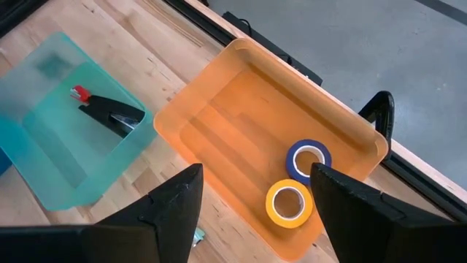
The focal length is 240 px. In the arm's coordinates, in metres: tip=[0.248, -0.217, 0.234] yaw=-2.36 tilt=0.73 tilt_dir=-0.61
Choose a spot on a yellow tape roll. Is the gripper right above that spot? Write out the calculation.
Yellow tape roll: at (292, 222)
Spot straight below the gripper: (273, 203)
Gap right in the image ≈ 0.024 m
Gap up in the image ≈ -0.023 m
Image right, in the arm's axes = (cos(yaw), sin(yaw)) = (cos(-2.36), sin(-2.36)) = (-0.710, -0.704)
Image up, in the arm's axes = (-sin(yaw), cos(yaw)) = (0.704, -0.710)
Move = gap right · image right + gap up · image up = 0.024 · (-0.710, -0.704) + (-0.023) · (0.704, -0.710) = (-0.033, -0.001) m
Goal = tip + move = (0.248, -0.217) + (-0.033, -0.001) = (0.215, -0.218) m
Length of the move = √((-0.033)² + (-0.001)²) = 0.033 m
Lined up (within 0.02 m)? 0.033 ≥ 0.02, so no
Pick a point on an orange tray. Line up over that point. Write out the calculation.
Orange tray: at (249, 108)
Spot straight below the gripper: (273, 203)
Gap right in the image ≈ -0.031 m
Gap up in the image ≈ 0.150 m
Image right, in the arm's axes = (cos(yaw), sin(yaw)) = (cos(-2.36), sin(-2.36)) = (-0.710, -0.704)
Image up, in the arm's axes = (-sin(yaw), cos(yaw)) = (0.704, -0.710)
Move = gap right · image right + gap up · image up = -0.031 · (-0.710, -0.704) + 0.150 · (0.704, -0.710) = (0.128, -0.085) m
Goal = tip + move = (0.248, -0.217) + (0.128, -0.085) = (0.376, -0.302) m
Length of the move = √(0.128² + (-0.085)²) = 0.154 m
Lined up before moving (within 0.02 m)? 0.154 ≥ 0.02, so no
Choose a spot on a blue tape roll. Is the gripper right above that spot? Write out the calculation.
Blue tape roll: at (305, 145)
Spot straight below the gripper: (273, 203)
Gap right in the image ≈ 0.049 m
Gap up in the image ≈ 0.078 m
Image right, in the arm's axes = (cos(yaw), sin(yaw)) = (cos(-2.36), sin(-2.36)) = (-0.710, -0.704)
Image up, in the arm's axes = (-sin(yaw), cos(yaw)) = (0.704, -0.710)
Move = gap right · image right + gap up · image up = 0.049 · (-0.710, -0.704) + 0.078 · (0.704, -0.710) = (0.020, -0.090) m
Goal = tip + move = (0.248, -0.217) + (0.020, -0.090) = (0.268, -0.307) m
Length of the move = √(0.020² + (-0.090)²) = 0.092 m
Lined up (within 0.02 m)? 0.092 ≥ 0.02, so no
